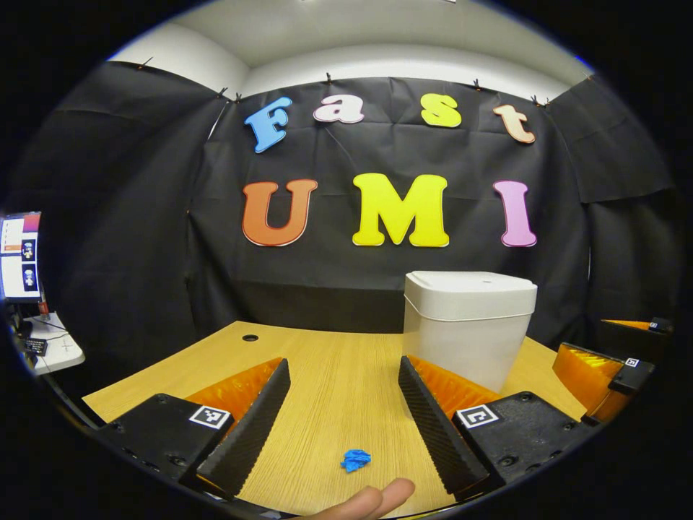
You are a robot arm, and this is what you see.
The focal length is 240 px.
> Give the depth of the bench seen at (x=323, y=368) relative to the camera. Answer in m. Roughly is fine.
It's 0.50 metres away.
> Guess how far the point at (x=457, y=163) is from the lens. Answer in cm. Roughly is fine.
Its depth is about 79 centimetres.
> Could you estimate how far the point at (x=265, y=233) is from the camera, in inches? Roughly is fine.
About 33 inches.
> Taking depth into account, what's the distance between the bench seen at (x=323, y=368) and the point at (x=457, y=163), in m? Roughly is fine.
Around 0.95 metres, point to point.
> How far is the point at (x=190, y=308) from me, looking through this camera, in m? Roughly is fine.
Maybe 0.82 metres.
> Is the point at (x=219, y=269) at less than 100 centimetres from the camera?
Yes
